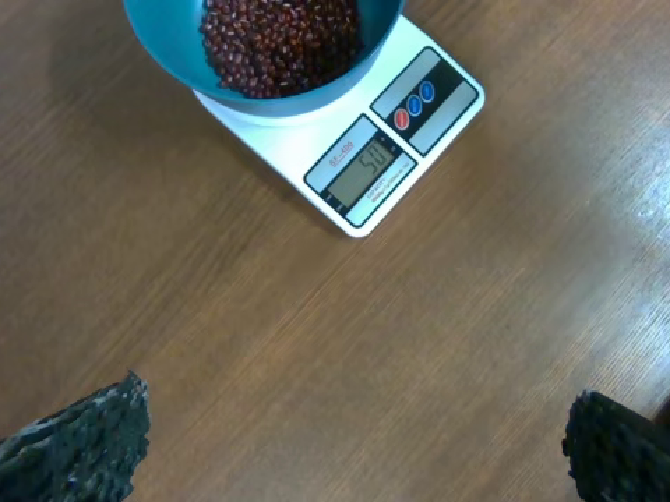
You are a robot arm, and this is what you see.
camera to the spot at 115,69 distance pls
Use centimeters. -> 37.5 cm.
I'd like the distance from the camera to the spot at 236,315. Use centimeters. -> 34.3 cm.
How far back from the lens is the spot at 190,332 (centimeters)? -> 34.3 cm.
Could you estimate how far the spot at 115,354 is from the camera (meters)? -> 0.344 m.
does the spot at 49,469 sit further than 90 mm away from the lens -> No.
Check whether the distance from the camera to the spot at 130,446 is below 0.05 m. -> No.
